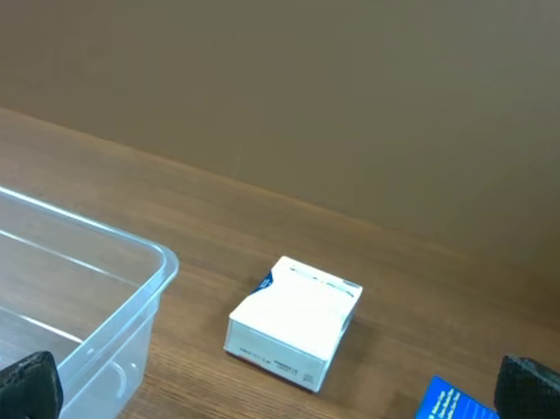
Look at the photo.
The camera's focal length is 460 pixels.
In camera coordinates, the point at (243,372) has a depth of 13.3 inches.
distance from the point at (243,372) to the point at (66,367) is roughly 6.9 inches
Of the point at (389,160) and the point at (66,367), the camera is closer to the point at (66,367).
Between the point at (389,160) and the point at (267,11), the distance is 9.4 inches.
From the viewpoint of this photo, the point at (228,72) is 23.3 inches away.
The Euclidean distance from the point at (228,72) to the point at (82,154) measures 8.8 inches.
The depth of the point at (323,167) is 24.1 inches.
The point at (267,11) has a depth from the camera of 21.6 inches.
